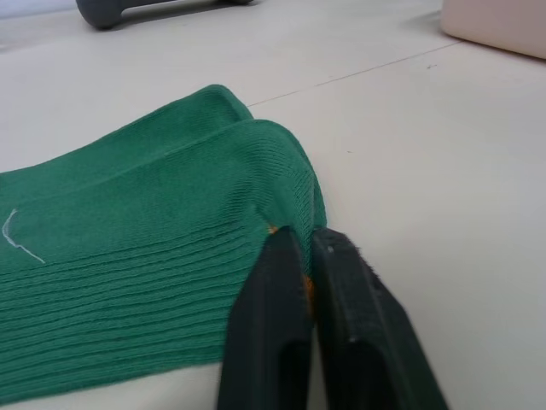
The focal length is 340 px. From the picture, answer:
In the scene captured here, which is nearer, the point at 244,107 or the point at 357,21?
the point at 244,107

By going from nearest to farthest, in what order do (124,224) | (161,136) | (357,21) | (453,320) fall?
1. (453,320)
2. (124,224)
3. (161,136)
4. (357,21)

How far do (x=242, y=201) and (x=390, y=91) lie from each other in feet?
0.46

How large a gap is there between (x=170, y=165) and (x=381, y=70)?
0.17 metres

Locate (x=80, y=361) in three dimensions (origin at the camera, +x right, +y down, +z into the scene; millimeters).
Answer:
(-48, 39, 84)

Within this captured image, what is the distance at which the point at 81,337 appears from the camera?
3.45 inches

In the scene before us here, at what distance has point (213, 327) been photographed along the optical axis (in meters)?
0.09

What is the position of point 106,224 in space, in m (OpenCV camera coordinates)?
(-0.059, 0.007, 0.121)

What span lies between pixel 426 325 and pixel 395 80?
0.18 meters

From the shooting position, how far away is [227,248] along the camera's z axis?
104 millimetres

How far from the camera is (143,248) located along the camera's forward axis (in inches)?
4.28

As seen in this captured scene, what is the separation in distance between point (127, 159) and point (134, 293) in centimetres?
7.7

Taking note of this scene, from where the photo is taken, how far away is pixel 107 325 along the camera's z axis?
89 millimetres

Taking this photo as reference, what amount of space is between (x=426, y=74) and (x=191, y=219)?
0.637 ft

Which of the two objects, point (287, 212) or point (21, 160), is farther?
point (21, 160)

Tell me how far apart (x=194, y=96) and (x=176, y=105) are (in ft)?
0.03

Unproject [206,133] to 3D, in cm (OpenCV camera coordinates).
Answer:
(-2.9, -3.1, 14.9)

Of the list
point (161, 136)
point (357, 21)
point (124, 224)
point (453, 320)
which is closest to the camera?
point (453, 320)

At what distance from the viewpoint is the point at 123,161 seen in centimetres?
15.2

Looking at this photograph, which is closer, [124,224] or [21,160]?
[124,224]

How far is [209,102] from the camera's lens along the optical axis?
15.6 cm

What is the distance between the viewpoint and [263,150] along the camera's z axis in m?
0.12

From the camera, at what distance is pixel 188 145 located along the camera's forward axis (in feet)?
0.47
